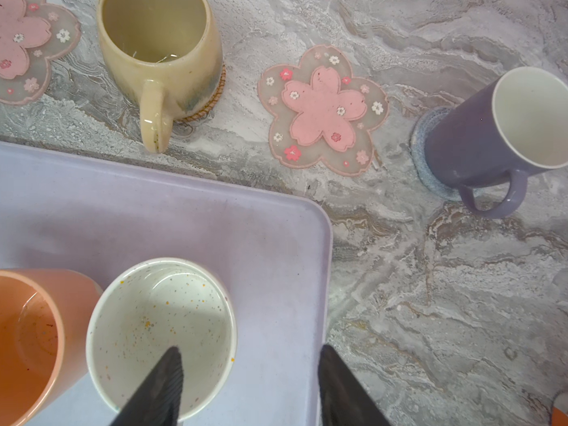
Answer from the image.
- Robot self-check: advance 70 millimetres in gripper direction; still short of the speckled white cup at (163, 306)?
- yes
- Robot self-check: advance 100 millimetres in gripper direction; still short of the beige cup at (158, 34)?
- yes
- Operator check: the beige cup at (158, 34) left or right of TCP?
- left
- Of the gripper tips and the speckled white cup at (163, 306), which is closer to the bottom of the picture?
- the gripper tips
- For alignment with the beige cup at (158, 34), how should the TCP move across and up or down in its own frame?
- 0.085 metres left, 0.109 metres up
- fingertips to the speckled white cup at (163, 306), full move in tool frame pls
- 0.077 metres left, 0.098 metres down, 0.122 metres forward
